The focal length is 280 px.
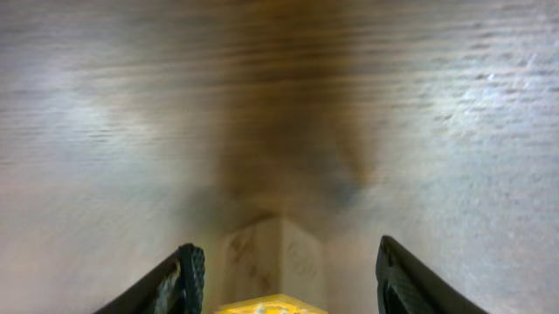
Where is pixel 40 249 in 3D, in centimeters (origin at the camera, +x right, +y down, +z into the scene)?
(-11.8, 4.6, 13.8)

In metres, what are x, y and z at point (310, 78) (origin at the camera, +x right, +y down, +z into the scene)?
(0.007, -0.018, 0.064)

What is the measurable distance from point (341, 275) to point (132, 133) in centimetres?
12.5

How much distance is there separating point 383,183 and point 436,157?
0.018 meters

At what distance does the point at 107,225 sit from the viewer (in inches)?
4.63

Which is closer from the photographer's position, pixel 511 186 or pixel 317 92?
pixel 317 92

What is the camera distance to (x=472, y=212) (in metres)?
0.103

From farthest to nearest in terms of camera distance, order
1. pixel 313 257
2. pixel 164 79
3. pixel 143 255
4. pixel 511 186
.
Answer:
1. pixel 143 255
2. pixel 313 257
3. pixel 511 186
4. pixel 164 79

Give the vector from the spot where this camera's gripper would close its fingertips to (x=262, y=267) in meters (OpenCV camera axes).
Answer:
(-0.005, 0.005, 0.004)

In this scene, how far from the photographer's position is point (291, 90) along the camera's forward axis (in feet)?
0.219

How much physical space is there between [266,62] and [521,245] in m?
0.137

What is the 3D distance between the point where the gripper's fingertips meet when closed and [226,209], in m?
0.026

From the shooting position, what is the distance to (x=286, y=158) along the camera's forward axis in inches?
3.31

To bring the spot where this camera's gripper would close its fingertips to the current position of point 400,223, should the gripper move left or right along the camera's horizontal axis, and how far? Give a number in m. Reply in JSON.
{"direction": "right", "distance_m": 0.048}

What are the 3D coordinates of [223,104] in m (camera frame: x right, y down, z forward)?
(-0.014, -0.013, 0.070)

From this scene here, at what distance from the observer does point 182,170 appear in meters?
0.089

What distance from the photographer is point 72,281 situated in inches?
6.75

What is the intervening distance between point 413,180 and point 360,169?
19 mm

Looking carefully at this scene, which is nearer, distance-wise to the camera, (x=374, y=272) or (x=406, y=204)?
(x=406, y=204)

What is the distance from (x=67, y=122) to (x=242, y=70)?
5.2 cm

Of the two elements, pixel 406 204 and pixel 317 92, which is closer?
pixel 317 92

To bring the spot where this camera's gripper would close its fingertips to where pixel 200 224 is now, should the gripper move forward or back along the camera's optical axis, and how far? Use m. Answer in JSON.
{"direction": "forward", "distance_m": 0.020}

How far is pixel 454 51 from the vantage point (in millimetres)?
58

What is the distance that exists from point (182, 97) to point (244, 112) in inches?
0.61

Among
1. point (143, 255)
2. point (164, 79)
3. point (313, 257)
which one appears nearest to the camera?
point (164, 79)

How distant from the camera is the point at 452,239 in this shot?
11.9 centimetres

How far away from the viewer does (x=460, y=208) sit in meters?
0.102
